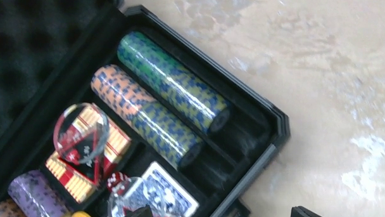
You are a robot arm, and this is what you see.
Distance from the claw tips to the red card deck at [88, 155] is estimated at 201 millimetres.
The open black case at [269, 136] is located 120 millimetres from the end effector's fingertips.
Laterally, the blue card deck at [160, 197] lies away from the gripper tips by 62 millimetres to the left.
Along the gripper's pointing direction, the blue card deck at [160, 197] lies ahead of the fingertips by 83 millimetres.
